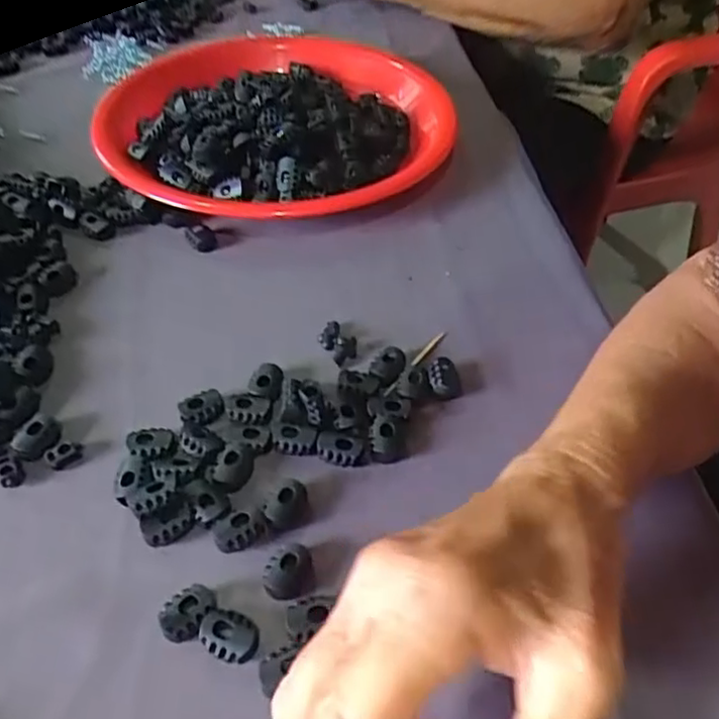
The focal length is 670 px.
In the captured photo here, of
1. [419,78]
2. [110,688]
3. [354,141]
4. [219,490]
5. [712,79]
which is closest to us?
[110,688]

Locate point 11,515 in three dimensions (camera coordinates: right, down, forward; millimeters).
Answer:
(-153, 69, 296)

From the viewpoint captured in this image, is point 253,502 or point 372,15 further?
point 372,15

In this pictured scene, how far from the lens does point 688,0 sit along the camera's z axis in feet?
2.20

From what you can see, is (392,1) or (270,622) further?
(392,1)

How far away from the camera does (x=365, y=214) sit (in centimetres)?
42.3

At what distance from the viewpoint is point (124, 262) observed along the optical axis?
40.8 centimetres

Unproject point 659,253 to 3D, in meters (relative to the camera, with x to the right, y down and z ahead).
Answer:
(0.603, -0.212, 1.348)

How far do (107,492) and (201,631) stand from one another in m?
0.08

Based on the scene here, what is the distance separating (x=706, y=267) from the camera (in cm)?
31.9

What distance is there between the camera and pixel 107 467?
0.31m

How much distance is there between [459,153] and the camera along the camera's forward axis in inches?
18.38

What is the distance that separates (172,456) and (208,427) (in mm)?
24

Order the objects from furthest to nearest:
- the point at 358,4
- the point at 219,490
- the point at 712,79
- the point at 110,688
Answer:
the point at 712,79 → the point at 358,4 → the point at 219,490 → the point at 110,688

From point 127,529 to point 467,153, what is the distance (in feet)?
1.09

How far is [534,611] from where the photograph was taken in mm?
178

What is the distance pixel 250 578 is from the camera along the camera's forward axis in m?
0.28

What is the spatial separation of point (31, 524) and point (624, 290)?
1.01 meters

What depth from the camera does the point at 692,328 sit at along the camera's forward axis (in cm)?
29.7

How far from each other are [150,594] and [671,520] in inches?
8.65

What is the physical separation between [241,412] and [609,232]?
0.87m

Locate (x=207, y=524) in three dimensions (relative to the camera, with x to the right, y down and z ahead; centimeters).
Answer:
(-6.5, 7.1, 28.9)

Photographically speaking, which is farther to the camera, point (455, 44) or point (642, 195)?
point (642, 195)
